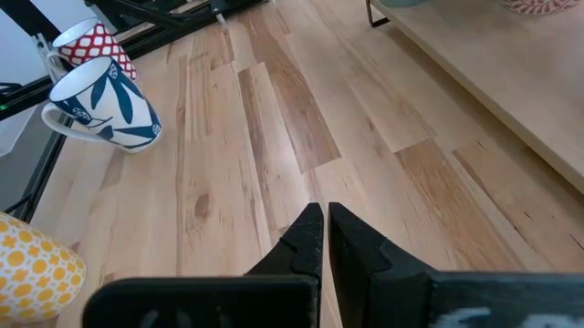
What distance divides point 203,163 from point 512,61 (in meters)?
0.32

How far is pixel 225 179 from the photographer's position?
1.054ft

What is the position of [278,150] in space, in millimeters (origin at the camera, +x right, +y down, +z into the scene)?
(-20, -15, 324)

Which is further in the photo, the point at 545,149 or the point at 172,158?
the point at 172,158

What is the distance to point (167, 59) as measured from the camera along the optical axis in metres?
0.56

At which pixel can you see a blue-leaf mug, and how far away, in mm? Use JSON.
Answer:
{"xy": [104, 100], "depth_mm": 335}

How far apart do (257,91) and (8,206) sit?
0.38 metres

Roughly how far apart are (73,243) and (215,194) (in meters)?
0.18

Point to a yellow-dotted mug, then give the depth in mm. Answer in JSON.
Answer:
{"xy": [26, 264], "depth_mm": 244}

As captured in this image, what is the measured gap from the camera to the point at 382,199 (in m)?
0.25

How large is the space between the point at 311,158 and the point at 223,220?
4.19 inches

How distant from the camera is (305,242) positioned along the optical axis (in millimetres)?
72

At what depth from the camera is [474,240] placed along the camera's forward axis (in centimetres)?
21.0

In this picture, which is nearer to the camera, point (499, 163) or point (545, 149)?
point (545, 149)

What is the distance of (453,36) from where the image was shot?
0.28 metres

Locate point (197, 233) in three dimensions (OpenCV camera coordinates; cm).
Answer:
(-9.8, 6.8, 29.0)

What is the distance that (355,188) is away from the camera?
26.6 centimetres

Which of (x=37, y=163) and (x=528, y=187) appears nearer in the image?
(x=528, y=187)

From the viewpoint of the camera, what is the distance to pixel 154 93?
49.1 cm

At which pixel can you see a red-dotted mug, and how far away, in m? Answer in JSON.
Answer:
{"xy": [91, 41], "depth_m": 0.464}
